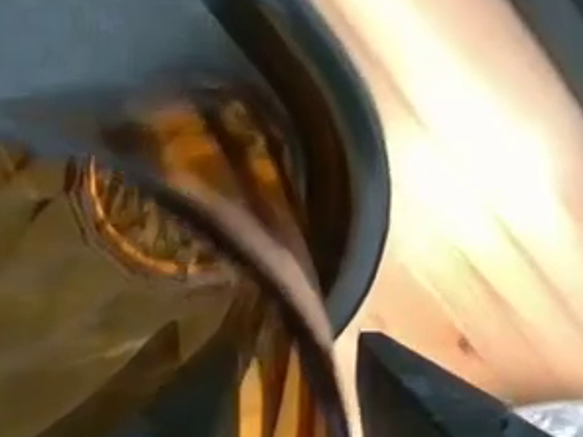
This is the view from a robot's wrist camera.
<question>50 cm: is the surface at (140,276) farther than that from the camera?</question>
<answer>No.</answer>
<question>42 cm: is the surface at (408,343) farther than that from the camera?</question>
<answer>No.</answer>
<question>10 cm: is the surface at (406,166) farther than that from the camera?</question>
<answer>Yes.</answer>
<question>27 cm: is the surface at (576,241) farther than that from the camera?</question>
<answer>No.</answer>
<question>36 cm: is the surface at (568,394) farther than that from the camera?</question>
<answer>No.</answer>
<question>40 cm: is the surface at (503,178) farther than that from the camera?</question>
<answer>No.</answer>
